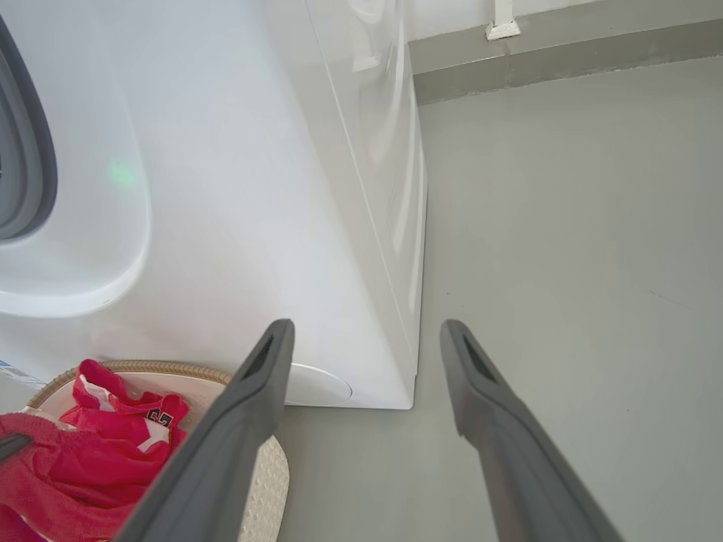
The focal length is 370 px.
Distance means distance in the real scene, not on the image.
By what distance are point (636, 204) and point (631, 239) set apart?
80 mm

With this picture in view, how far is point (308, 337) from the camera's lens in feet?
1.007

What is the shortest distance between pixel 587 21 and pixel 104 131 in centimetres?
110.0

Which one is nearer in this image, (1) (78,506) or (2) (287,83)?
(2) (287,83)

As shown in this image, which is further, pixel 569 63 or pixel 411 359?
pixel 569 63

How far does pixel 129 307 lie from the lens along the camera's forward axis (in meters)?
0.308

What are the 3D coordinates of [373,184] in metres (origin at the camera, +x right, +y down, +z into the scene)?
(0.009, -0.065, 0.289)

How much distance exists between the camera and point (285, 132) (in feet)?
0.576

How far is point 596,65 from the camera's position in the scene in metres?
0.859

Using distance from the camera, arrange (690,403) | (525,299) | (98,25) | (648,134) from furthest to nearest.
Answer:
(648,134), (525,299), (690,403), (98,25)

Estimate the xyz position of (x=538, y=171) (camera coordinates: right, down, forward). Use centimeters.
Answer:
(31.6, -17.8, 68.1)

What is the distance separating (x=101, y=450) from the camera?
334 mm

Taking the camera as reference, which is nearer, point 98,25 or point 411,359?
point 98,25

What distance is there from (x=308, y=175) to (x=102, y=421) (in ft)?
1.227

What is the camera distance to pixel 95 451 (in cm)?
33.1

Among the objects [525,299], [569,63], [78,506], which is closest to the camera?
[78,506]

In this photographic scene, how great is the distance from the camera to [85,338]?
0.367 m

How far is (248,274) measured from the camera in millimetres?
255

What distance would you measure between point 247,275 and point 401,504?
28.7cm

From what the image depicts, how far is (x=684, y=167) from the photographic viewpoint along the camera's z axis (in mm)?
598

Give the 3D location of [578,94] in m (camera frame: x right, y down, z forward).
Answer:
(0.469, -0.382, 0.829)

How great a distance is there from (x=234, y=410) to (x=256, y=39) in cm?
14.2

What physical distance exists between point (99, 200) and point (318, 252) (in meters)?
0.157
